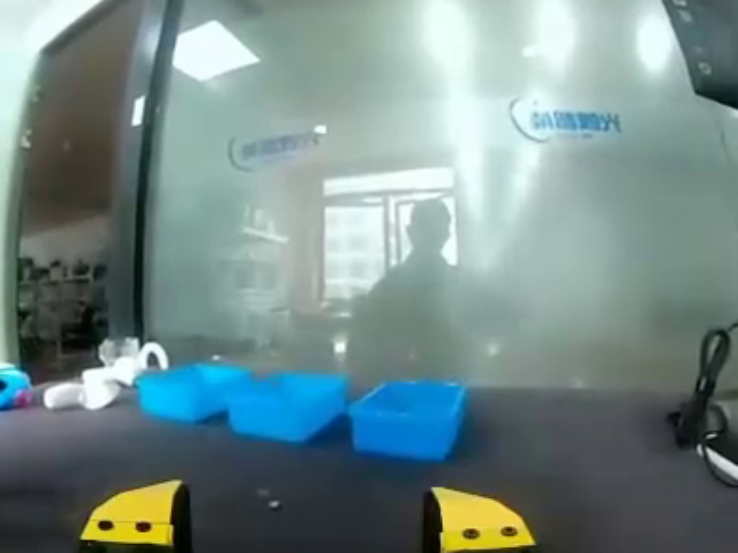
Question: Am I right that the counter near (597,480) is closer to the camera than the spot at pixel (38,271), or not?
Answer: Yes.

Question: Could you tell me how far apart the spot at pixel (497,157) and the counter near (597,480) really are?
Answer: My estimate is 609 mm.

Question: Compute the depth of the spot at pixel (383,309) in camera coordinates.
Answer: The camera is 795 mm from the spot at pixel (383,309).

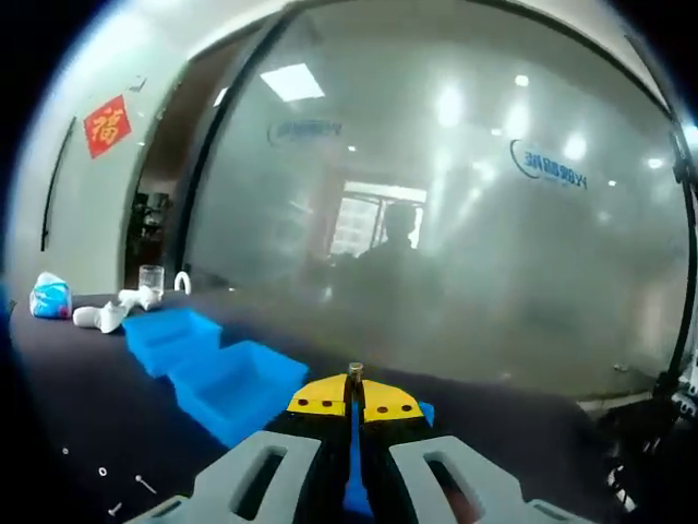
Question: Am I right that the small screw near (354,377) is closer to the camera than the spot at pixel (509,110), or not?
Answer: Yes.

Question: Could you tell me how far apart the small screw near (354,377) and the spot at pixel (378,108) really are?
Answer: My estimate is 575 mm.

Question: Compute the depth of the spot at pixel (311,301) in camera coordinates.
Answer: The camera is 520 mm from the spot at pixel (311,301).

